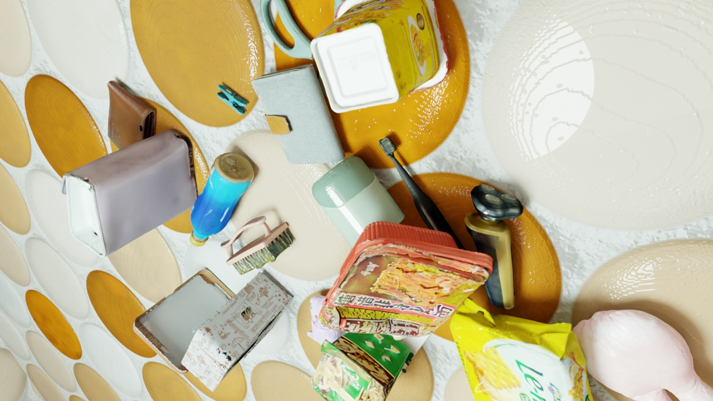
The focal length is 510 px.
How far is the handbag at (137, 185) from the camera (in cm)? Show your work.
Endpoints: (69, 223), (194, 166)
Actual size ≈ 22.3 cm
Apparent size = sqrt((194 - 69)^2 + (223 - 166)^2) = 137 px
Depth = focal length * actual size / apparent size = 510 * 22.3 / 137 = 83.0 cm
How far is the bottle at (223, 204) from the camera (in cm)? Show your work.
Endpoints: (241, 154), (195, 246)
Actual size ≈ 16.9 cm
Apparent size = sqrt((241 - 195)^2 + (246 - 154)^2) = 103 px
Depth = focal length * actual size / apparent size = 510 * 16.9 / 103 = 83.7 cm
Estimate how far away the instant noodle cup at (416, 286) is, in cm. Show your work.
Endpoints: (336, 279), (487, 278)
Actual size ≈ 18.3 cm
Apparent size = sqrt((487 - 336)^2 + (279 - 278)^2) = 151 px
Depth = focal length * actual size / apparent size = 510 * 18.3 / 151 = 61.8 cm
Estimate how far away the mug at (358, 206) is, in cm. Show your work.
Endpoints: (349, 156), (400, 223)
Actual size ≈ 11.2 cm
Apparent size = sqrt((400 - 349)^2 + (223 - 156)^2) = 84 px
Depth = focal length * actual size / apparent size = 510 * 11.2 / 84 = 68.0 cm
